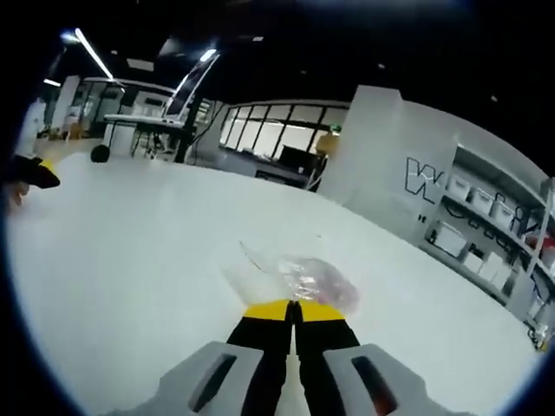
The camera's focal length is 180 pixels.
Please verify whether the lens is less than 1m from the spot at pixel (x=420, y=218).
no

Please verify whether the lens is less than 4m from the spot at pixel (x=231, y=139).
no

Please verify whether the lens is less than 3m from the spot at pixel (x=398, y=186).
yes

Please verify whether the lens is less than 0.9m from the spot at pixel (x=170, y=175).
yes

